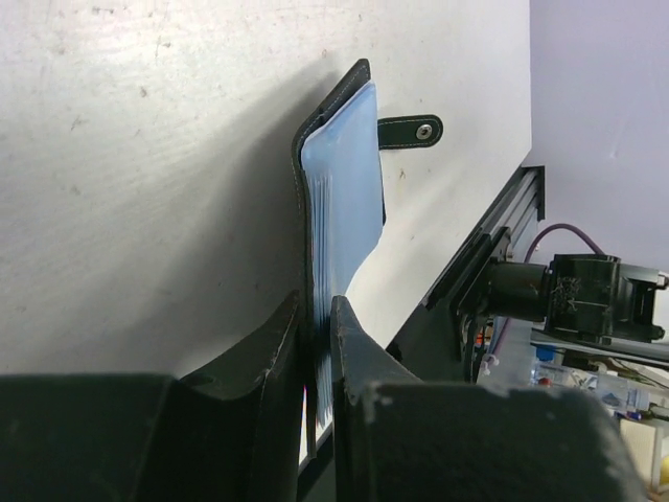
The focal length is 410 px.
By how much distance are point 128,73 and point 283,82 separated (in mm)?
74

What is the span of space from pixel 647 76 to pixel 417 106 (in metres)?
0.444

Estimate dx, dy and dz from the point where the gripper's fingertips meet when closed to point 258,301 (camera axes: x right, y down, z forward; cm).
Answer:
(-2.8, 0.4, 3.7)

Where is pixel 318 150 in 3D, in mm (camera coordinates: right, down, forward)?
(-5, -39, 152)

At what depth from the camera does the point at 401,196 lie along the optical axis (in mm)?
290

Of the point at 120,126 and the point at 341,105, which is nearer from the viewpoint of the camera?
the point at 120,126

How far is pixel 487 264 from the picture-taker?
0.448 m

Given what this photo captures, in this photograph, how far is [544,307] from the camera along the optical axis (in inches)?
16.08

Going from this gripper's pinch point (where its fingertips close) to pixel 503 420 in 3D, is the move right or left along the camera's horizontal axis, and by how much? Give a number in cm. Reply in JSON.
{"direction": "right", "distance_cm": 1.8}

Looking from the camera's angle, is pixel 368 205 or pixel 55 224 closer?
pixel 55 224

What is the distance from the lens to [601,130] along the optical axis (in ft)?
1.937

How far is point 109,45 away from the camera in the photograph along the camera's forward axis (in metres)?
0.125

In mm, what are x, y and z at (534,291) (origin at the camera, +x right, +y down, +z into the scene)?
(204, 36, 413)

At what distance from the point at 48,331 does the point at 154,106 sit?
0.258ft

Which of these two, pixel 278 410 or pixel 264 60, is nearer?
pixel 278 410

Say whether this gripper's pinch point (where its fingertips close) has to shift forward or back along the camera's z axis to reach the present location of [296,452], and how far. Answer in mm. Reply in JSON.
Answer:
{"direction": "back", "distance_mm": 24}

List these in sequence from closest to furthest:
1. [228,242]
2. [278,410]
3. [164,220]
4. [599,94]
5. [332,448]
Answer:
[278,410] < [164,220] < [228,242] < [332,448] < [599,94]

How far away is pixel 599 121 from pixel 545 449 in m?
0.700

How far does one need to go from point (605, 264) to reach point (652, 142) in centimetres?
32.5

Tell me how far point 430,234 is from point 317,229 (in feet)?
0.681

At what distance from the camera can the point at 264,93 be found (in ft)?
0.585

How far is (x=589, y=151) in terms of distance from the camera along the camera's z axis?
2.010ft

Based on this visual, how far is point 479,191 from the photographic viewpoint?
0.431 m

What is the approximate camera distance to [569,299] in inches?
15.21

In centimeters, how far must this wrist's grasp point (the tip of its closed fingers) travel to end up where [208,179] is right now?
6.4

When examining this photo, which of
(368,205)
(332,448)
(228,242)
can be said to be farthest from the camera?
(332,448)

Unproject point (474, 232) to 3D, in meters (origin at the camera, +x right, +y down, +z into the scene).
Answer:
(0.150, -0.024, 0.435)
